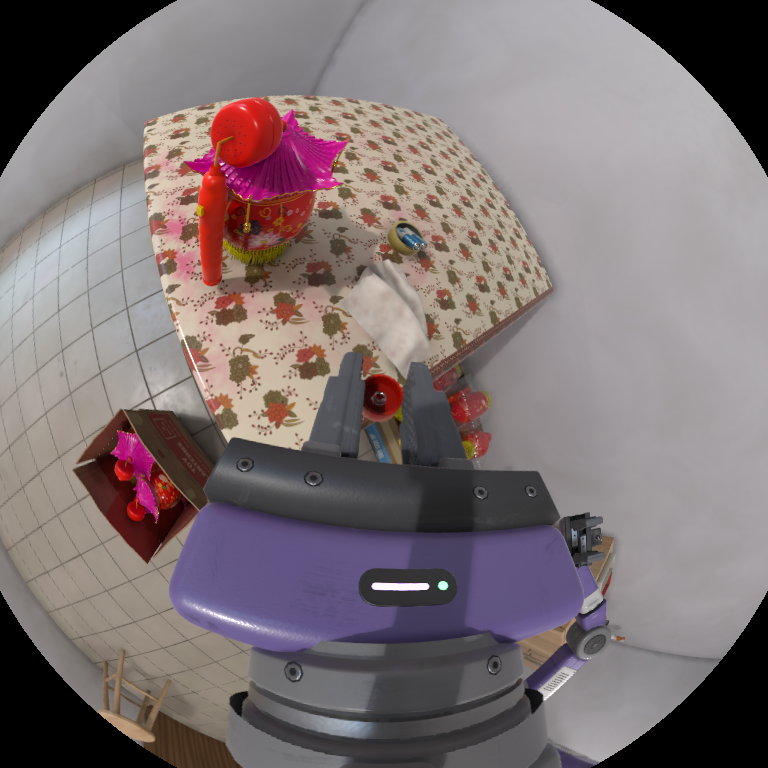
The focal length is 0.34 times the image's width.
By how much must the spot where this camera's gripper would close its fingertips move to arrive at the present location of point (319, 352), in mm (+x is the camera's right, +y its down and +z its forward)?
(-72, -32, 134)

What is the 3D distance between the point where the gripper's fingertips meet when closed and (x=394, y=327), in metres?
0.187

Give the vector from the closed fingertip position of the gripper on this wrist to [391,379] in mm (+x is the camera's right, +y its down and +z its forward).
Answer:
(5, 1, 3)

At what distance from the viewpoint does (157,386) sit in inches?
28.79

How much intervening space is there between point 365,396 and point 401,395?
0.022 meters

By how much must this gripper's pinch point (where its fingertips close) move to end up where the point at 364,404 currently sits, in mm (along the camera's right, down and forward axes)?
(-10, 15, -7)

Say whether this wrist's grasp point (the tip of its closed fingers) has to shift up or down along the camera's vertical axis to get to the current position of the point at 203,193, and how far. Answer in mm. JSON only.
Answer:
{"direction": "up", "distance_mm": 126}

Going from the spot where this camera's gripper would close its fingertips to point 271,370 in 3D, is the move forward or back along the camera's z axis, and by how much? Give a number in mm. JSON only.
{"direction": "forward", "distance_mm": 106}

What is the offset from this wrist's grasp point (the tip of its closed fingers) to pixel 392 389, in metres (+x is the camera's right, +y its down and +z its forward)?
(0.006, 0.007, 0.010)

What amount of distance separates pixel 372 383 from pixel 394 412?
1.01 inches

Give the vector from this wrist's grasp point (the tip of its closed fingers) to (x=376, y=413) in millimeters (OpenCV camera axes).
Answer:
(-4, 20, -8)

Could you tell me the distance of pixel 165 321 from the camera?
0.761 m

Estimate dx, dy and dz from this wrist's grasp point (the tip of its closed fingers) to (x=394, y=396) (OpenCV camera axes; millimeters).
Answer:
(7, 11, 8)

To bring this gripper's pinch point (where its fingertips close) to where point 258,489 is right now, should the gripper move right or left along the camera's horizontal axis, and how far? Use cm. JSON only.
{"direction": "left", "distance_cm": 2.8}

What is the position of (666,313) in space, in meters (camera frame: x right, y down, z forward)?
(0.724, -0.181, 0.373)

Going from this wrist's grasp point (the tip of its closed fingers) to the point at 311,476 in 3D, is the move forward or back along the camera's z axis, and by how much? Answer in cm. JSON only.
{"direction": "back", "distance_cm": 9.5}

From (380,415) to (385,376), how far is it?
25mm

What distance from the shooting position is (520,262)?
21.25 inches

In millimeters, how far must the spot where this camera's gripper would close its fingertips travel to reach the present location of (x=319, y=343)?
159

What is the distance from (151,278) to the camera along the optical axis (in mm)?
726
